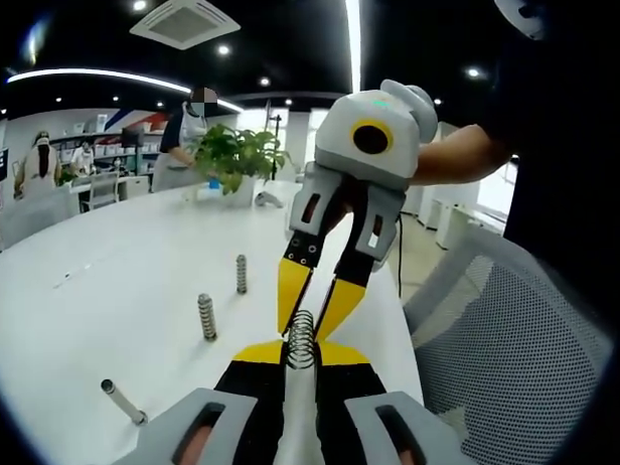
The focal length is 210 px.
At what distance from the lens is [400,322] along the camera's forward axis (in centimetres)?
25.5

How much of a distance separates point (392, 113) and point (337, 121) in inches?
1.39

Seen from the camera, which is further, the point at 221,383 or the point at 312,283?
the point at 312,283

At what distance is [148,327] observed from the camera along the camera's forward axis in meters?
0.180

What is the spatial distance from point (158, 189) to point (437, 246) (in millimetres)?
3736

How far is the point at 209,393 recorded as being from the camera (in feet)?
0.160

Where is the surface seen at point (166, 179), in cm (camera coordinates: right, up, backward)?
(-96.0, 36.8, -117.0)

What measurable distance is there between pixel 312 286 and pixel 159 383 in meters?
0.256

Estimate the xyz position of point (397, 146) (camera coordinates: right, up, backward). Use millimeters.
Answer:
(57, 56, -123)

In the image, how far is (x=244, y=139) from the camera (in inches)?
27.96

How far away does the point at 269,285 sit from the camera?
31.6 cm

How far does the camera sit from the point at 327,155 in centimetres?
15.1

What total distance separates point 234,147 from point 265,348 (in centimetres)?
74.1

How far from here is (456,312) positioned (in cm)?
22.1

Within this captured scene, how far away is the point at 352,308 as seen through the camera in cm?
12.6

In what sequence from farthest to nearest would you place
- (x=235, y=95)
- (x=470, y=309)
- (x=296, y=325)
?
1. (x=235, y=95)
2. (x=470, y=309)
3. (x=296, y=325)

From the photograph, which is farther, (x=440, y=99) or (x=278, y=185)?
(x=440, y=99)

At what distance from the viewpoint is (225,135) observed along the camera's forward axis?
682 millimetres

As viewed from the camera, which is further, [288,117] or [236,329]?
[288,117]

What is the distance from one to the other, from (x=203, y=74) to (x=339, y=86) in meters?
2.854

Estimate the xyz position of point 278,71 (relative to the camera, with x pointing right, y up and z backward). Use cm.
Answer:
(-59.9, 317.7, -329.5)

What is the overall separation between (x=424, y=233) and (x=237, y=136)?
3993mm

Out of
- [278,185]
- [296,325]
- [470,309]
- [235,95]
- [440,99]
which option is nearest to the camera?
[296,325]
